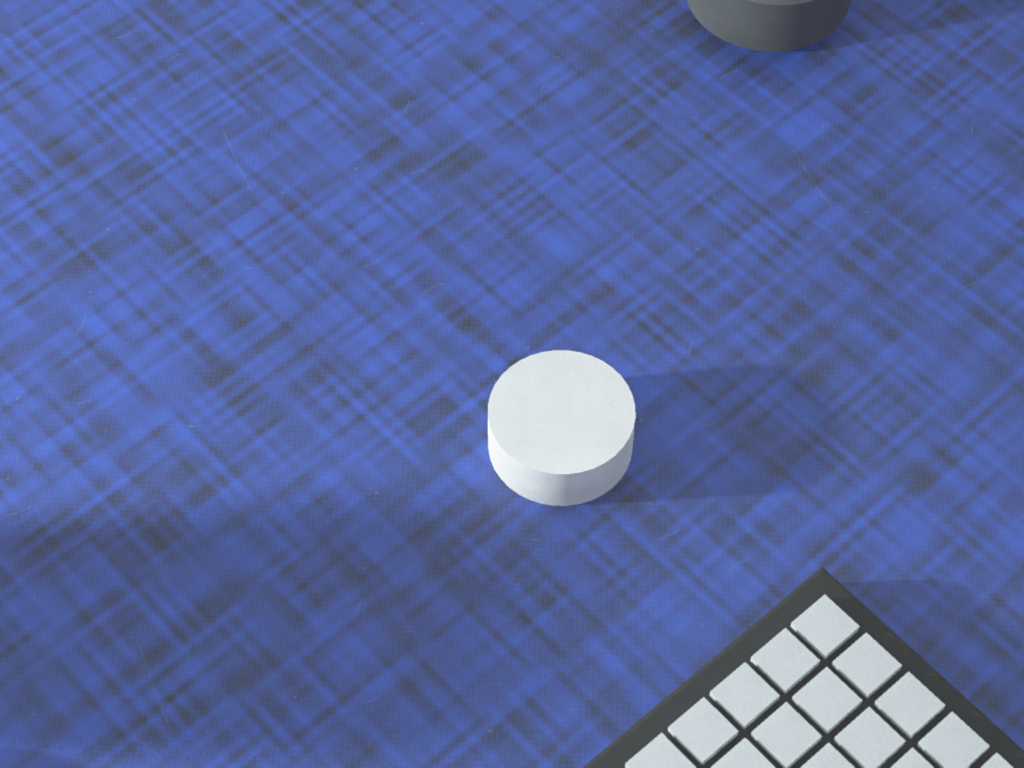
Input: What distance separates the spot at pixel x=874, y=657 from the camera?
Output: 25.9in
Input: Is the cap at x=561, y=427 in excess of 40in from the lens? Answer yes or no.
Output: no
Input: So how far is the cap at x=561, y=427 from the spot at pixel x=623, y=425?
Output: 0.9in
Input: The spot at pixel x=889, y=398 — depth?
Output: 28.9in
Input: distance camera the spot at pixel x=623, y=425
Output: 27.6in
